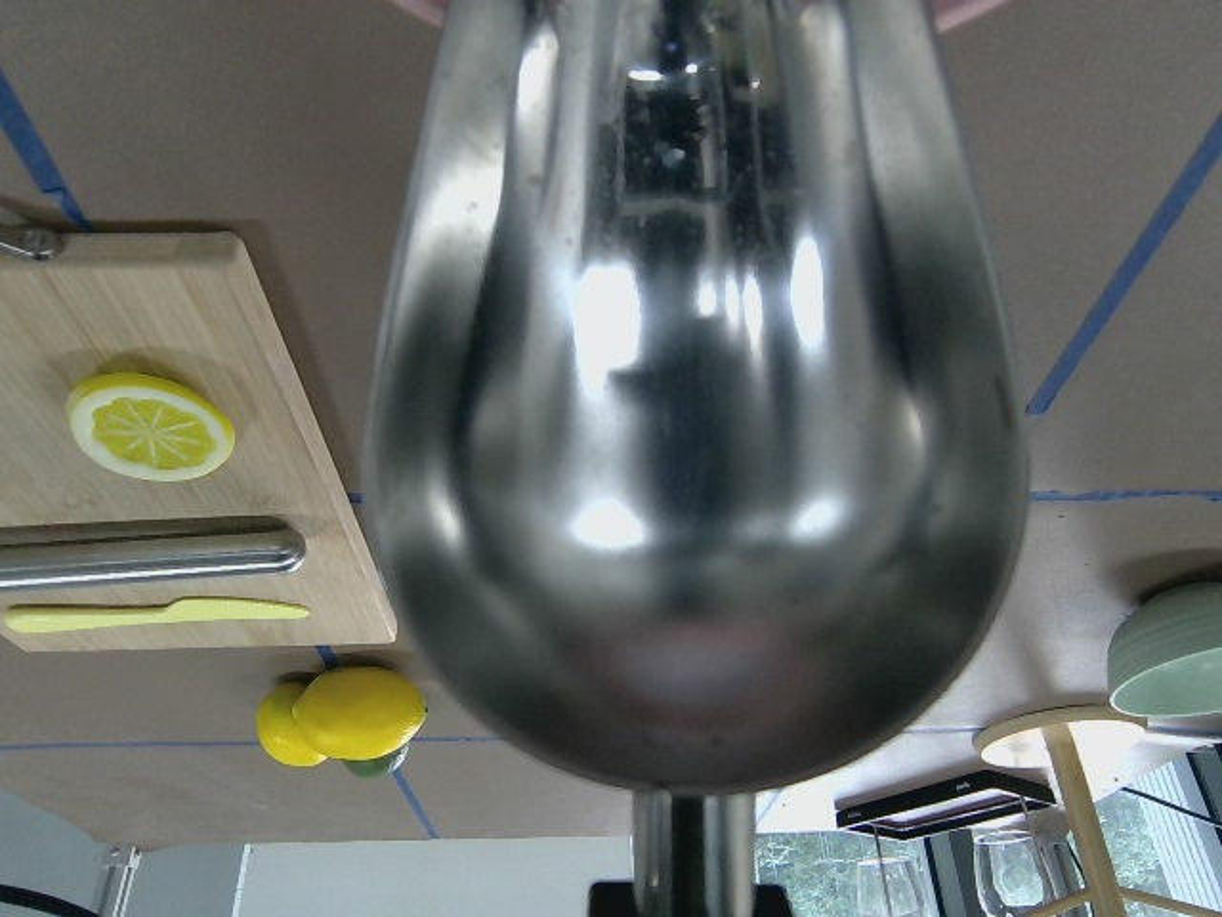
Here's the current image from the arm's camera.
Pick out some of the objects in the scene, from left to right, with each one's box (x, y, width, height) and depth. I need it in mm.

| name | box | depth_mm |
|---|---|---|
| wooden cutting board | [0, 233, 395, 417] | 328 |
| metal rod | [0, 518, 306, 72] | 443 |
| yellow knife | [6, 596, 303, 38] | 517 |
| lemon slice | [67, 373, 168, 108] | 358 |
| metal rod | [97, 844, 44, 73] | 1121 |
| yellow lemon | [256, 682, 71, 84] | 652 |
| yellow lemon | [294, 667, 134, 93] | 620 |
| green lime | [344, 745, 65, 33] | 680 |
| metal rod | [634, 789, 120, 128] | 103 |
| metal rod | [1043, 724, 82, 193] | 752 |
| light green bowl | [1107, 583, 115, 133] | 542 |

